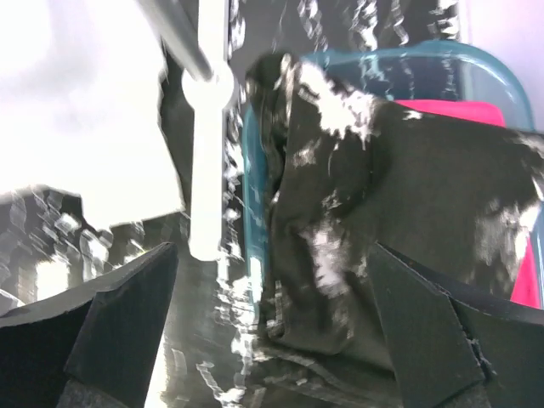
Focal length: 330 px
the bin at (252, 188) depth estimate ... 29.3 centimetres.
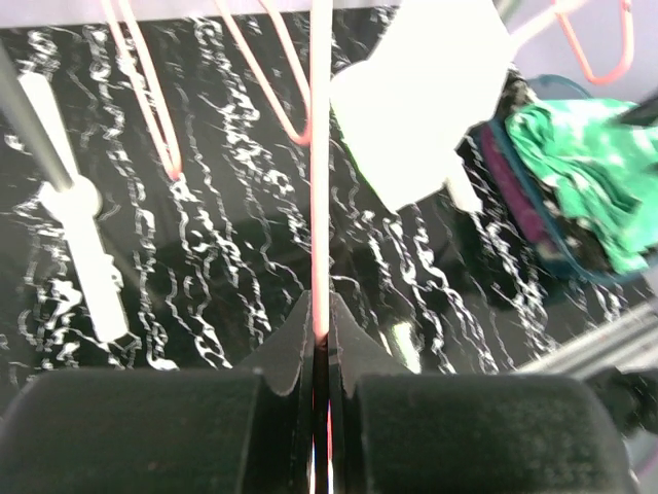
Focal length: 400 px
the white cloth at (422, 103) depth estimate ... 54.4 centimetres.
